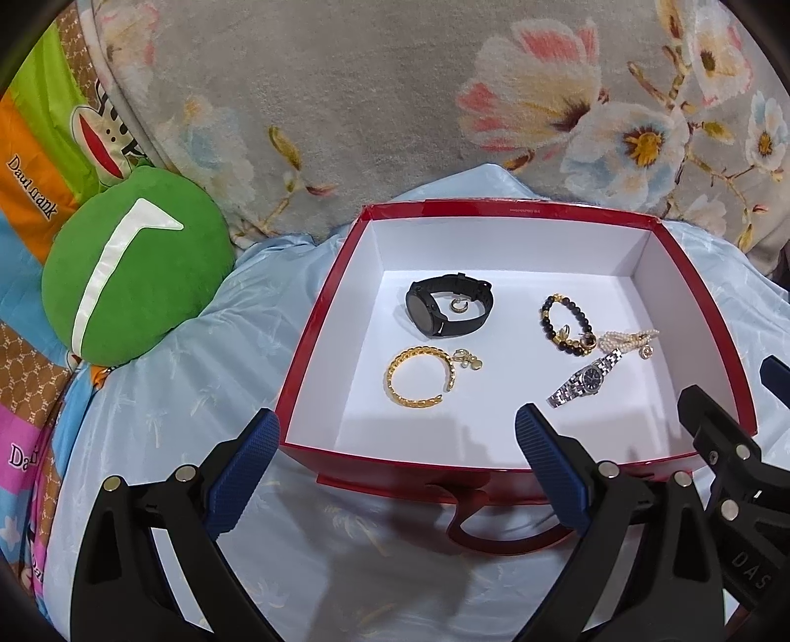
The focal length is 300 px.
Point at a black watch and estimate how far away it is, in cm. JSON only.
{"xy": [423, 310], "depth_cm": 26.9}
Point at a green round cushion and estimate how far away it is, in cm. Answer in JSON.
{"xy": [143, 255], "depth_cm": 31.9}
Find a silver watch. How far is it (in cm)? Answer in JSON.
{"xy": [585, 384], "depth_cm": 22.0}
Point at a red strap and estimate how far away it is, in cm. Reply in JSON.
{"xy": [470, 500], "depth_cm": 14.0}
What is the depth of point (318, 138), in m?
0.314
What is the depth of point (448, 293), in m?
0.316
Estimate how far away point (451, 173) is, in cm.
35.6
